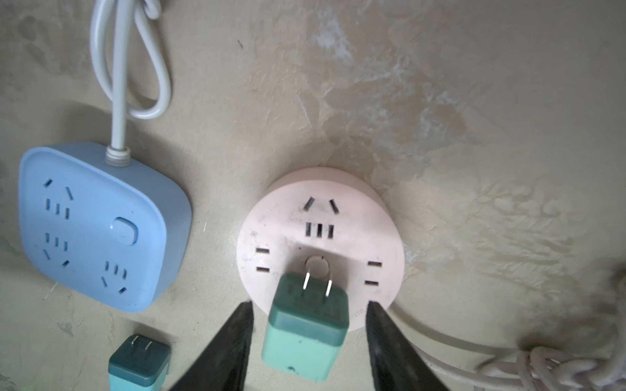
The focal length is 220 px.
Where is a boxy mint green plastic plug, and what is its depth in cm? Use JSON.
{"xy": [309, 319], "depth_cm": 11.3}
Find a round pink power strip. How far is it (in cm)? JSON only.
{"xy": [320, 213], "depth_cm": 12.1}
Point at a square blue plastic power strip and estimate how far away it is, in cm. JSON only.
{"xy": [105, 219], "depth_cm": 13.5}
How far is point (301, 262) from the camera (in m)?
0.132
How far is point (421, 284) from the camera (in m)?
0.160
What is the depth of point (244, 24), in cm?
12.2
